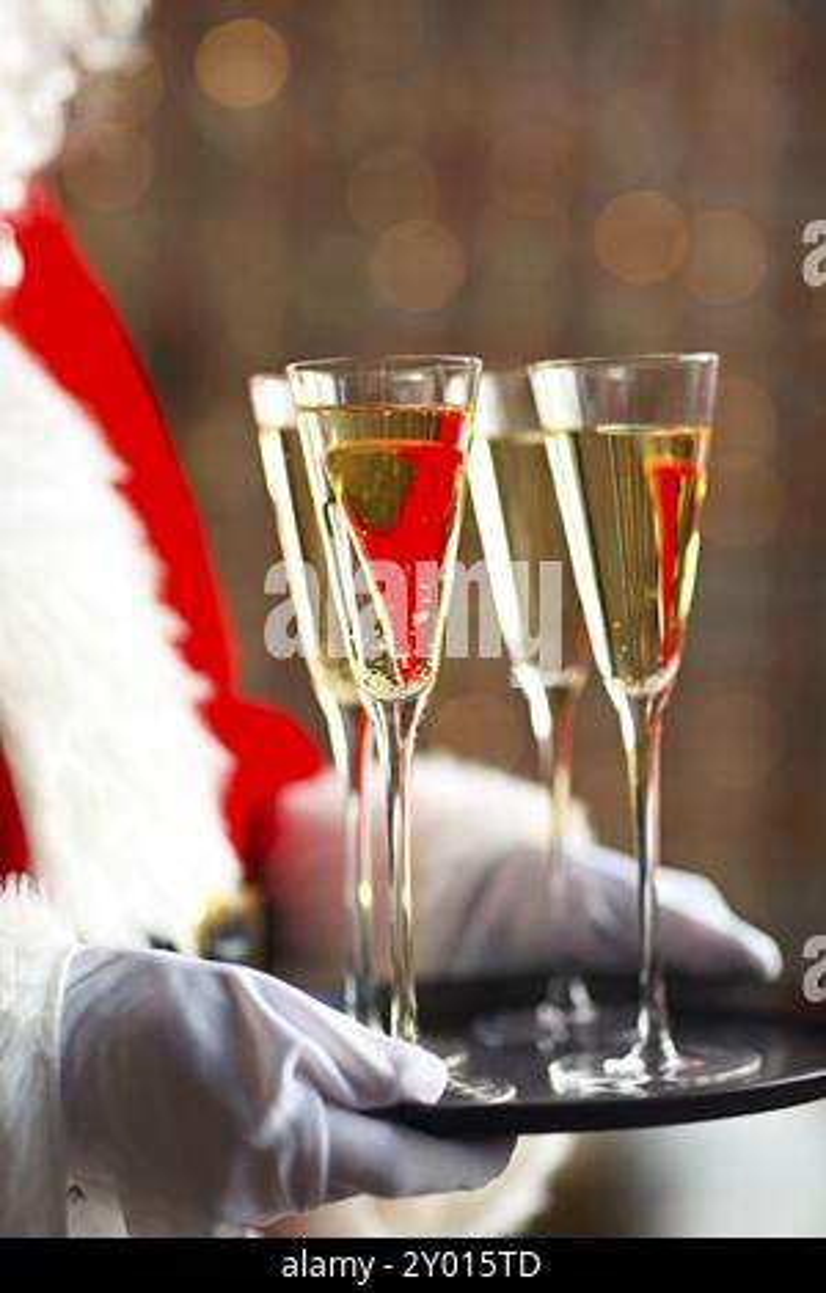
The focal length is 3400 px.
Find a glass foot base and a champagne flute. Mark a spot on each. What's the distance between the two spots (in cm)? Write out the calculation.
Glass foot base: pixel (651, 1071), depth ≈ 109.5 cm
Champagne flute: pixel (392, 576), depth ≈ 105.8 cm
Difference across the image ≈ 17.9 cm
Depth difference = 109.5 - 105.8 = 3.7 cm
Distance = sqrt(difference across the image^2 + depth difference^2) = sqrt(17.9^2 + 3.7^2) = 18.3 cm
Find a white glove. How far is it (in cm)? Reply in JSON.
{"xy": [502, 884], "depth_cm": 127.6}
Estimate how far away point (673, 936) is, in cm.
122.6
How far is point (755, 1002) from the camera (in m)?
1.190
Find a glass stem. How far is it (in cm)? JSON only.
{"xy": [648, 873], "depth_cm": 111.8}
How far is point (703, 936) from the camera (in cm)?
122.3
